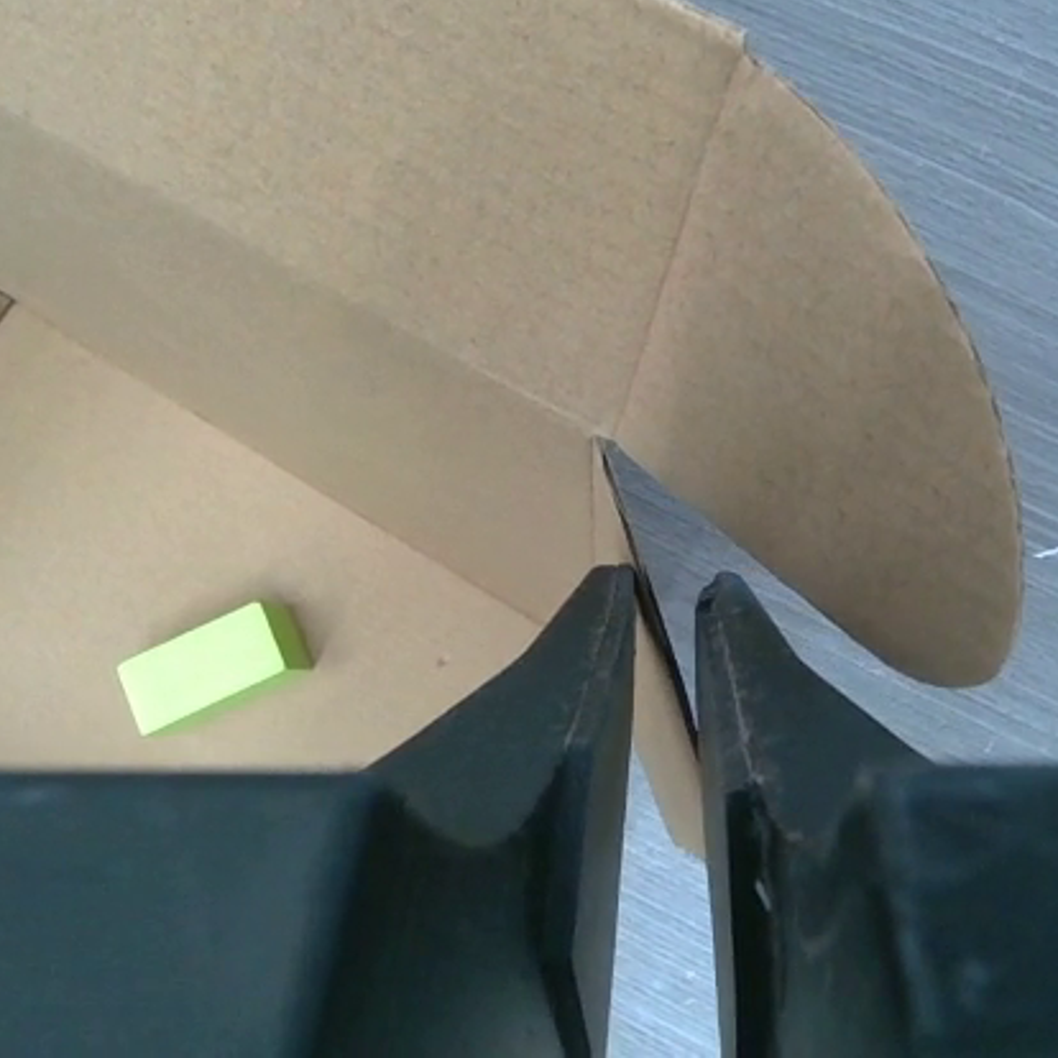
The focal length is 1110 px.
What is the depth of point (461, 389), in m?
0.140
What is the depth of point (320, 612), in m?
0.377
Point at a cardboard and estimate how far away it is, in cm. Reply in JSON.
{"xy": [374, 213], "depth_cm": 12.3}
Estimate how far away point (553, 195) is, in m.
0.115
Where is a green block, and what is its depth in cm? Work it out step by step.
Pixel: (203, 673)
Edges: (130, 704), (298, 629)
Apparent size = sqrt((298 - 130)^2 + (704 - 629)^2) = 184 px
Real size ≈ 5.5 cm
Distance from the camera = focal length * real size / apparent size = 1110 * 5.5 / 184 = 33.2 cm
